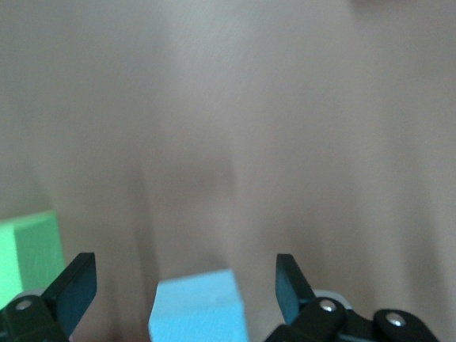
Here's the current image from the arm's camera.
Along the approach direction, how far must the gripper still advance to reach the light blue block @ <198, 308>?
Approximately 1.1cm
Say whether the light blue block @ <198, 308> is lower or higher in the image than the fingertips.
Lower
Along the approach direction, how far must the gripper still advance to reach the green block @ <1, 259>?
Approximately 1.5cm
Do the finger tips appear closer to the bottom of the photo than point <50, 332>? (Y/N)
N
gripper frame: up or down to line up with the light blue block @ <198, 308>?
Down
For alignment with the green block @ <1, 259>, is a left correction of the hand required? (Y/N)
Y
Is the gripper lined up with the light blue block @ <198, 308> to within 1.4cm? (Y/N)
N
